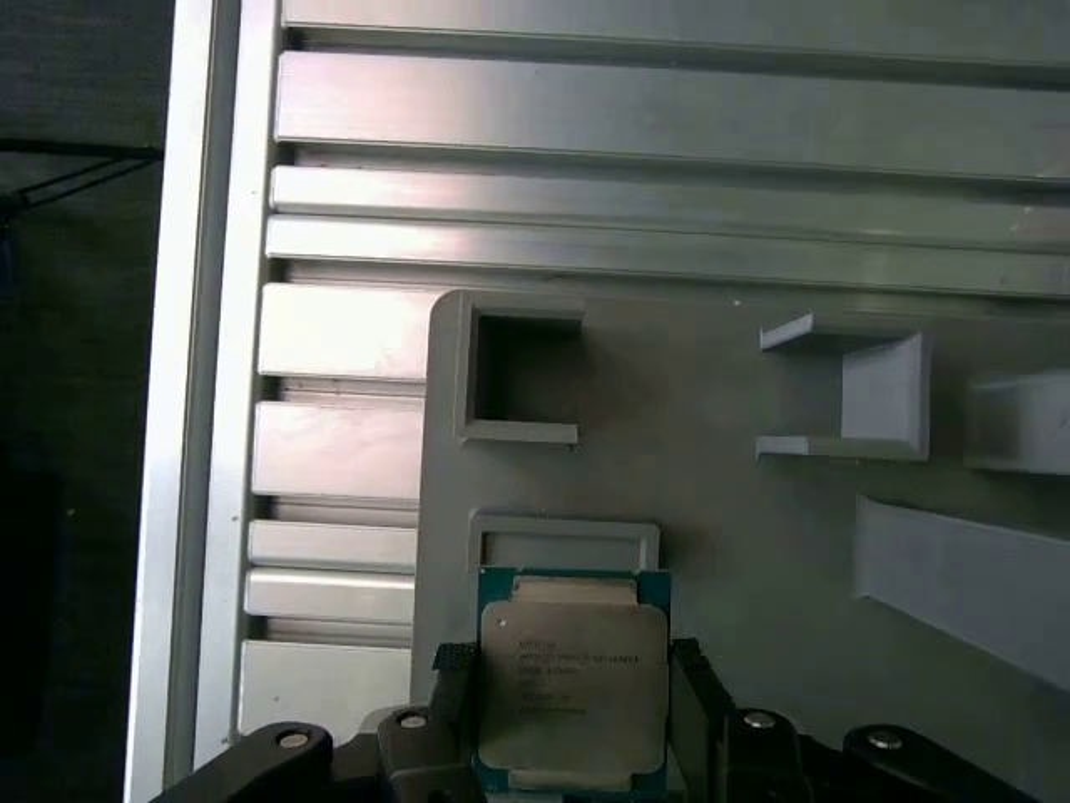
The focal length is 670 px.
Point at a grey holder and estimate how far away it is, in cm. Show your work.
Position in the image: (1015, 414)
Edge pixels: (1017, 377), (1017, 470)
Size in pixels = 470 − 377 = 93 px
Actual size ≈ 2.8 cm
Depth = focal length × actual size ÷ size in pixels = 670 × 2.8 ÷ 93 = 20.2 cm
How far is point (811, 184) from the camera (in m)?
0.225
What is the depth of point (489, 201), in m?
0.224
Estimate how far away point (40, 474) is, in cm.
105.8
